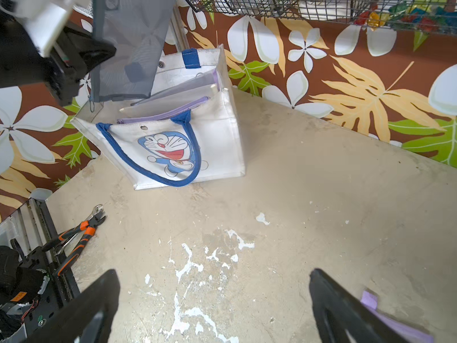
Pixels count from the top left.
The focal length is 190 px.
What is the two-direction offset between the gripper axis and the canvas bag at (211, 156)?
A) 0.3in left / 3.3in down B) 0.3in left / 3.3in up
A
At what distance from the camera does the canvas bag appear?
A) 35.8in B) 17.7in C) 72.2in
B
